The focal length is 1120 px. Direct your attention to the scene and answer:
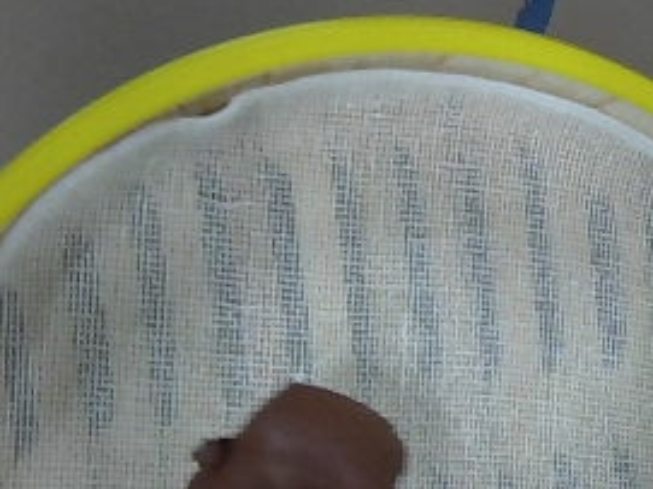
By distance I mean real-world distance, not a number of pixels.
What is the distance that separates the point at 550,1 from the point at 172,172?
14.5 centimetres

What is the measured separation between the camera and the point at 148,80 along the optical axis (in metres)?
0.23

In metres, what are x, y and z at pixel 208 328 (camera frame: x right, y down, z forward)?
(-0.026, 0.019, 0.260)

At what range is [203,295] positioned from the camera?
25.9cm

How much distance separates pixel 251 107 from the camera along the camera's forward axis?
24.8cm

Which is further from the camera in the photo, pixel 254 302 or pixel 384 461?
pixel 254 302

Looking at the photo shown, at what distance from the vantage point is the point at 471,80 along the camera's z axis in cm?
24.9

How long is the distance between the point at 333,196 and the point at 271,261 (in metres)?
0.02

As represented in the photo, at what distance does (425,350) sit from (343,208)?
39 mm

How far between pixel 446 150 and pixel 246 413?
0.08m

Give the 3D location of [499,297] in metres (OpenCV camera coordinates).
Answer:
(0.041, 0.012, 0.264)

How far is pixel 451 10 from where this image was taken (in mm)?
335

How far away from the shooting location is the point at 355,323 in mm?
264

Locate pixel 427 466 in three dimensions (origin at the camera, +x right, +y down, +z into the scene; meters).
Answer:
(0.024, 0.053, 0.264)

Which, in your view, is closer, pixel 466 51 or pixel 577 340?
pixel 466 51

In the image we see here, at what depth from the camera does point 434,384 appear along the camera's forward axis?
26.5 cm

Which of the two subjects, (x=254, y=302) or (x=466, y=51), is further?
(x=254, y=302)

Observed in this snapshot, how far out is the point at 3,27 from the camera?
0.32 metres

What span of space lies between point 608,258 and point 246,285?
84mm

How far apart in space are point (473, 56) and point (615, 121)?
0.04m

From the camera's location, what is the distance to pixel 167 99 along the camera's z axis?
0.23 metres
